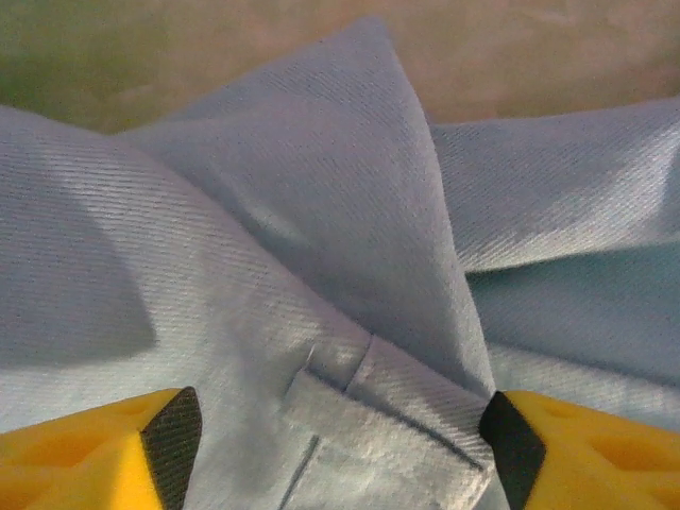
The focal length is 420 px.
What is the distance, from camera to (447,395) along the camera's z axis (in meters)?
0.093

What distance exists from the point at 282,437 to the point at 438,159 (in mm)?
85

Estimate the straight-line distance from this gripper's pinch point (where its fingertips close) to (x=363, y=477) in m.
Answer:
0.024

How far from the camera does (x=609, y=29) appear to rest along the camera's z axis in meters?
0.143

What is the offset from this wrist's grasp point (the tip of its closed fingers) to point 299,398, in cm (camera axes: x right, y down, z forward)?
(-1.1, 0.4, 0.2)

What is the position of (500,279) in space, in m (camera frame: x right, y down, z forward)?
(0.045, 0.007, 0.117)

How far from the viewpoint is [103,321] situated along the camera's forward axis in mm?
99

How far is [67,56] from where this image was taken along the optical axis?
0.569 ft

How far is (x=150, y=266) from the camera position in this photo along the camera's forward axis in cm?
10.1

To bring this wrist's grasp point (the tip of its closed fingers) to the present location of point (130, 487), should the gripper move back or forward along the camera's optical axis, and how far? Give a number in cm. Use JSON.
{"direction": "back", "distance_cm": 2.9}

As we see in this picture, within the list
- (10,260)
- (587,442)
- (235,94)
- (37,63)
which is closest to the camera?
(587,442)

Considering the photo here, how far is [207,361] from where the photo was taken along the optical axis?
10.4cm

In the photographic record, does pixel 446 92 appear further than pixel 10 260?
Yes

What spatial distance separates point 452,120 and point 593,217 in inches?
2.48

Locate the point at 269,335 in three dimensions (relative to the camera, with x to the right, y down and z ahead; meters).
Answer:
(-0.017, 0.019, 0.099)

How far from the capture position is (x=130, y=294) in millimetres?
101

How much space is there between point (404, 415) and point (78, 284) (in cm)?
8.3

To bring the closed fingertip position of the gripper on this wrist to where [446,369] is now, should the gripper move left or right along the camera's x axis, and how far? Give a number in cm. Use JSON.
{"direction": "right", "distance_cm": 2.4}

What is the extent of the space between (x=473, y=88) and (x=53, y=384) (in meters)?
0.154

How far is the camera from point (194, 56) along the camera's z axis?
16.5cm

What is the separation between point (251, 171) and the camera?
0.107m

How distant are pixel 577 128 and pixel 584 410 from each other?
2.91 inches

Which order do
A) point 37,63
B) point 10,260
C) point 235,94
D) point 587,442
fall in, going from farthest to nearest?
point 37,63, point 235,94, point 10,260, point 587,442

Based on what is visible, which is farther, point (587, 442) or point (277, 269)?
point (277, 269)

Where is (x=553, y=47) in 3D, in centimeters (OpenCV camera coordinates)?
(7.5, -7.3, 14.5)

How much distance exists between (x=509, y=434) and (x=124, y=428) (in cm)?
7.3

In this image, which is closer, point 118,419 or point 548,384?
point 118,419
